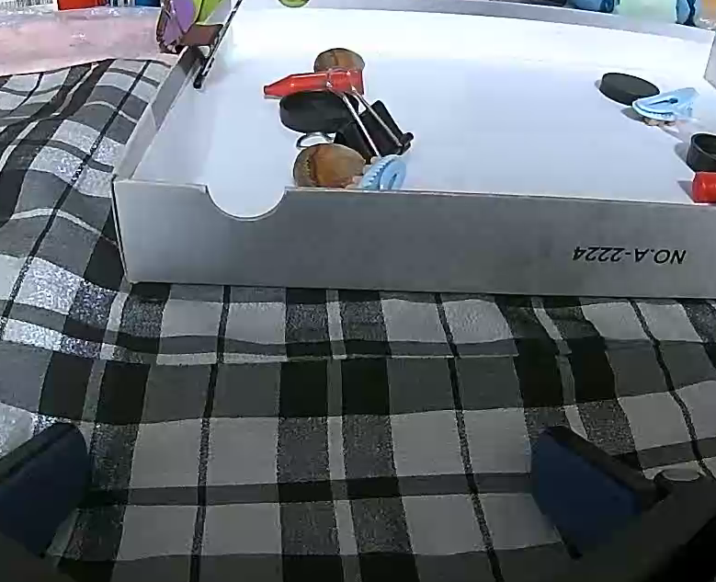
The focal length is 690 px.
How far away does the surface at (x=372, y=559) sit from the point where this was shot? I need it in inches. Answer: about 5.2 in
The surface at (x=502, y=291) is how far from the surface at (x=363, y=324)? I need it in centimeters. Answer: about 4.2 cm
